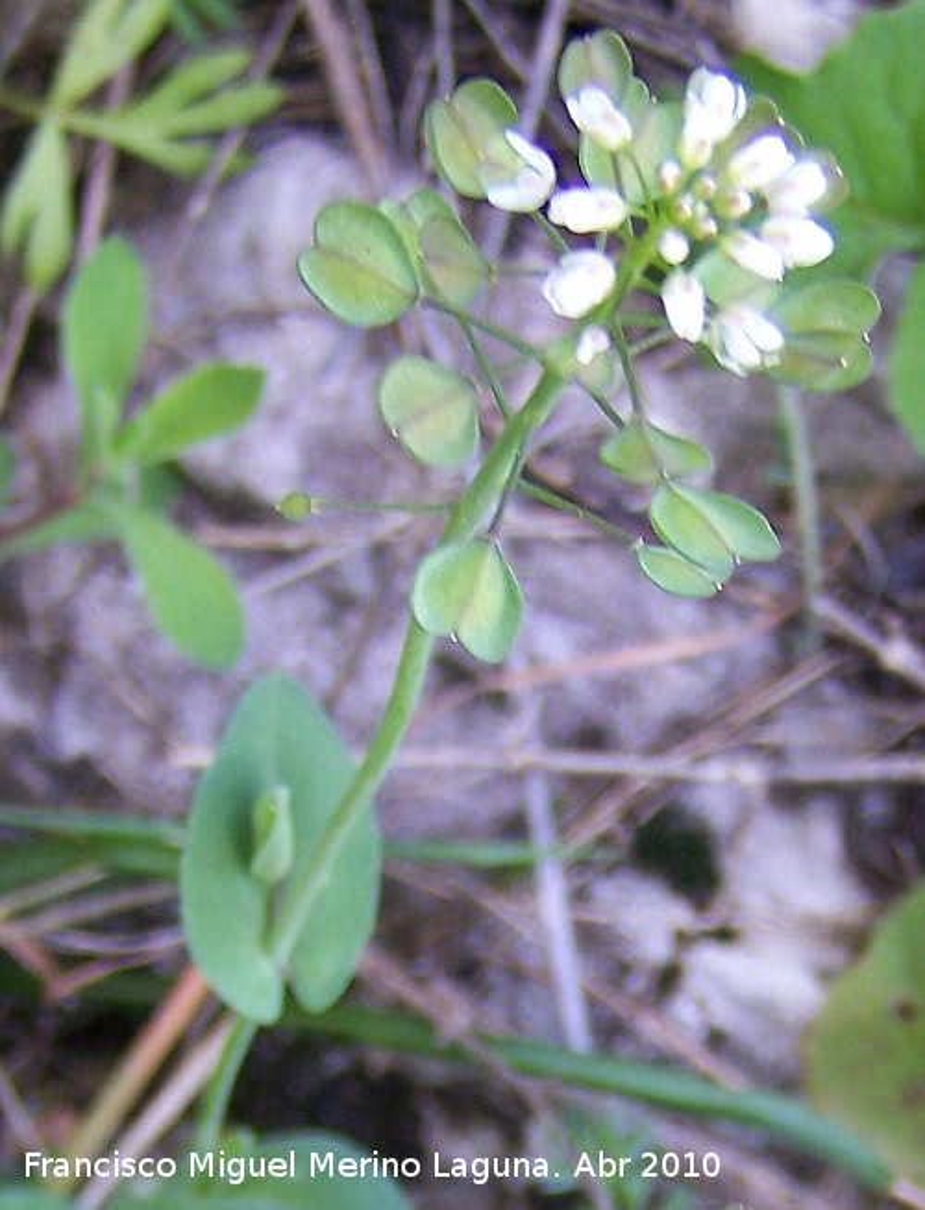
The green leaf at (226, 855) width? (Unit: m)
Answer: 0.010 metres
Does the white flower cluster at (687, 217) fit in 0.03 metres of space side to side?
A) No
B) Yes
Answer: B
Actual length of the green leaf at (226, 855), please. (Unit: m)
Answer: 0.017 metres
How far apart, point to point, are the white flower cluster at (687, 217) and the green leaf at (226, 855)?
A) 0.020 metres
B) 0.042 metres
Answer: B
